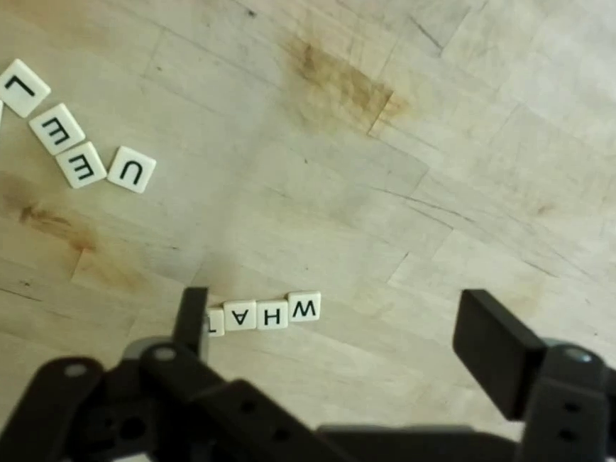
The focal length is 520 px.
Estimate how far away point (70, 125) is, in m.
0.240
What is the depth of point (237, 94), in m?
0.244
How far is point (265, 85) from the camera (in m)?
0.243
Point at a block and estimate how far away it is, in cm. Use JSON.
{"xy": [20, 87], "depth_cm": 23.0}
